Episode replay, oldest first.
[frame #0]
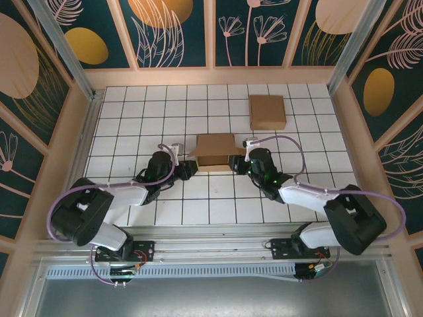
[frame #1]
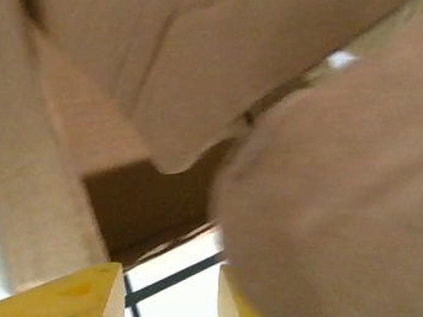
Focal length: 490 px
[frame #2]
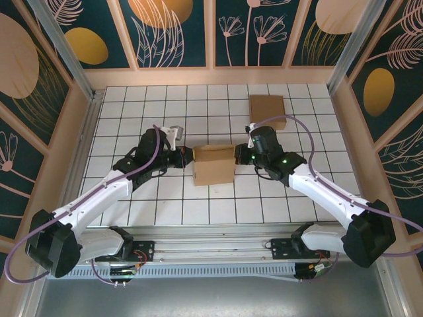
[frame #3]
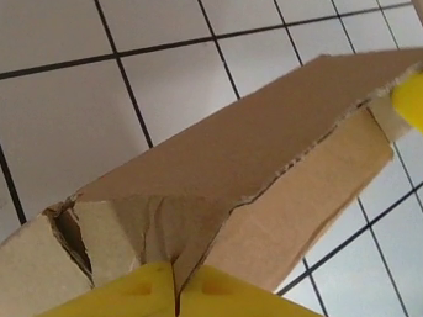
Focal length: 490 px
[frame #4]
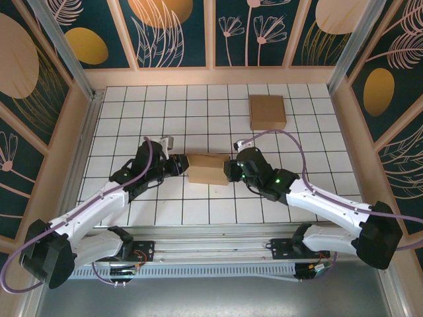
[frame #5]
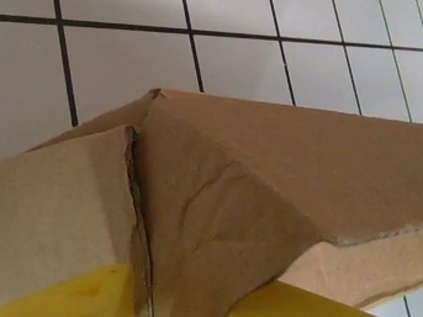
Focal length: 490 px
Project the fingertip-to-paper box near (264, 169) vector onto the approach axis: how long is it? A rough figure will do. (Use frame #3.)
16 millimeters.

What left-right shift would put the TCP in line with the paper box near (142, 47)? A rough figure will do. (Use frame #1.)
6 millimeters to the left.

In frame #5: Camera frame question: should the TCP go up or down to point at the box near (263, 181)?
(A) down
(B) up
B

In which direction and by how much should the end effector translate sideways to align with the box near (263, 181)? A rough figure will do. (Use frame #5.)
15 millimeters to the right.

